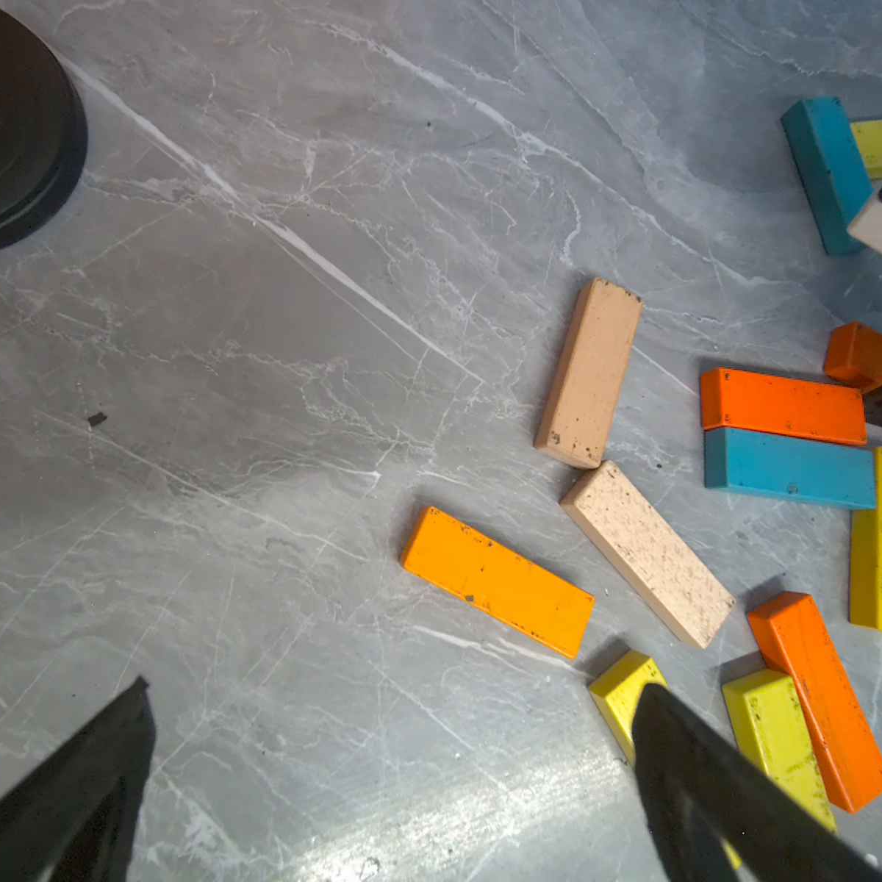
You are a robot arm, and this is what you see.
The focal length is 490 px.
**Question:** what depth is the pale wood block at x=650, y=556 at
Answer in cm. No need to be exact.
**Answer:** 23 centimeters from the camera.

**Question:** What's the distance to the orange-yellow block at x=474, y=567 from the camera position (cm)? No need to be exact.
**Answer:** Maybe 22 centimeters.

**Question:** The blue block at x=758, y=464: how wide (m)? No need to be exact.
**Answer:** That'd be about 0.03 meters.

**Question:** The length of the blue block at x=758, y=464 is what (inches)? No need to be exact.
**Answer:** 4 inches or so.

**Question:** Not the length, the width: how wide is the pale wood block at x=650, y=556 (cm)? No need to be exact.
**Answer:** Around 3 centimeters across.

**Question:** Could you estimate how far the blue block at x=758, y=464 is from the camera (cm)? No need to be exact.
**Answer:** 25 centimeters, roughly.

